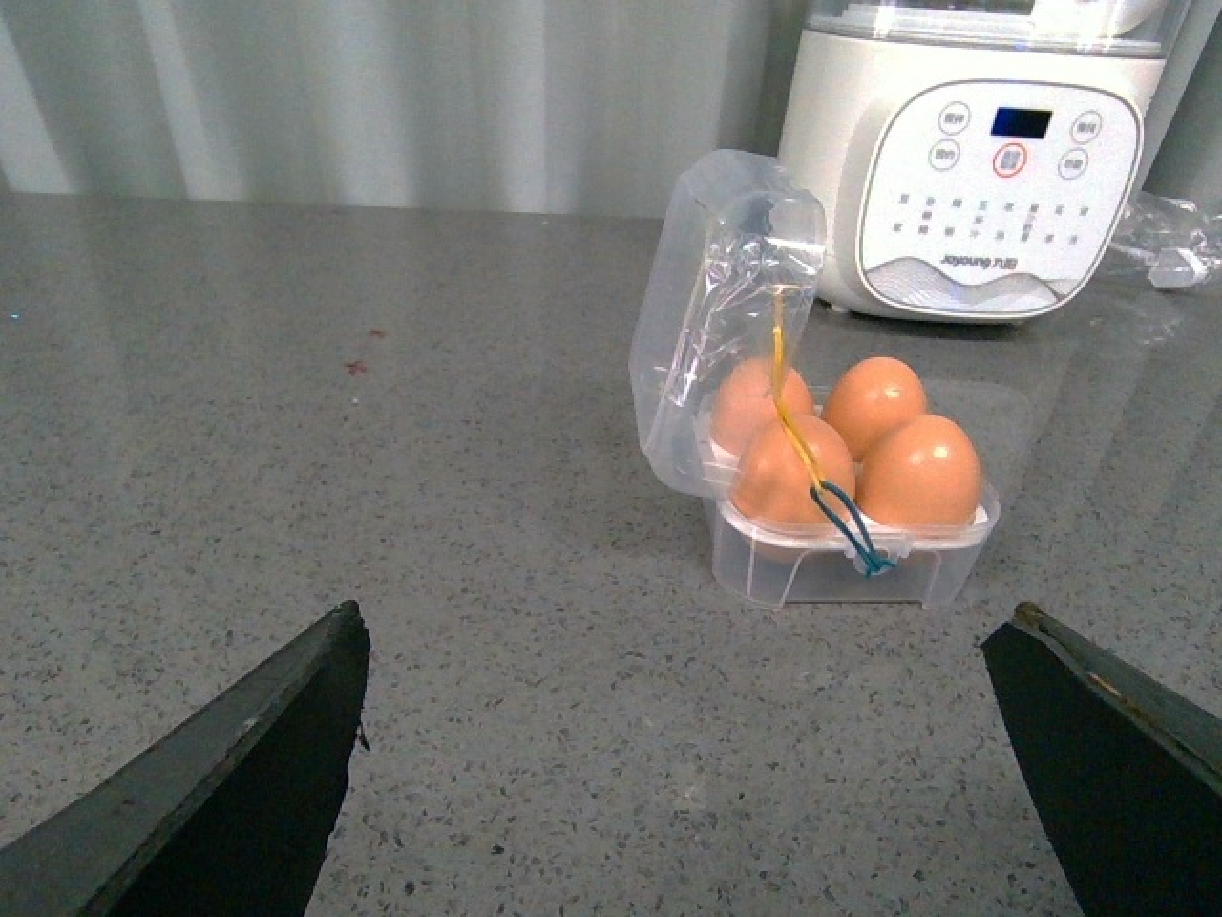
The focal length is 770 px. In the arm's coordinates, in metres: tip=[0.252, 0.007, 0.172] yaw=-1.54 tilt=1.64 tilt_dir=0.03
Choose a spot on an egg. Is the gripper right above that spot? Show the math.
Egg: at (923, 476)
Where the gripper would land: below the image
Gap right in the image ≈ 0.094 m
Gap up in the image ≈ 0.138 m
Image right, in the arm's axes = (cos(yaw), sin(yaw)) = (cos(-1.54), sin(-1.54)) = (0.031, -1.000)
Image up, in the arm's axes = (-sin(yaw), cos(yaw)) = (1.000, 0.031)
Move = gap right * image right + gap up * image up = 0.094 * (0.031, -1.000) + 0.138 * (1.000, 0.031) = (0.141, -0.090) m
Goal = tip + move = (0.252, 0.007) + (0.141, -0.090) = (0.393, -0.083) m
Length of the move = sqrt(0.141^2 + (-0.090)^2) = 0.167 m
Lined up (within 0.02 m)? 0.167 >= 0.02, so no
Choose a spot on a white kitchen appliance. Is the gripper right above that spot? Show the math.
White kitchen appliance: at (961, 134)
Where the gripper would land: below the image
Gap right in the image ≈ 0.185 m
Gap up in the image ≈ 0.372 m
Image right, in the arm's axes = (cos(yaw), sin(yaw)) = (cos(-1.54), sin(-1.54)) = (0.031, -1.000)
Image up, in the arm's axes = (-sin(yaw), cos(yaw)) = (1.000, 0.031)
Move = gap right * image right + gap up * image up = 0.185 * (0.031, -1.000) + 0.372 * (1.000, 0.031) = (0.378, -0.173) m
Goal = tip + move = (0.252, 0.007) + (0.378, -0.173) = (0.630, -0.166) m
Length of the move = sqrt(0.378^2 + (-0.173)^2) = 0.416 m
Lined up (within 0.02 m)? 0.416 >= 0.02, so no
